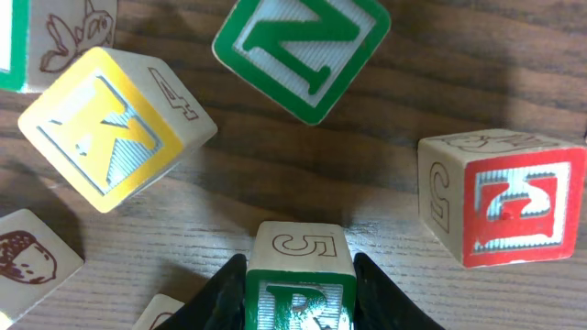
farther from viewpoint the table at (367, 174) vs the red-framed cube at (504, 202):
table
camera depth of the point at (297, 310) (centimeters):
7.9
depth at the point at (96, 246) (centimeters):
11.2
the point at (320, 193) distance to camera (centimeters):
10.5
dist the table at (367, 174) to the red-framed cube at (504, 202) (centimeters):
4.1
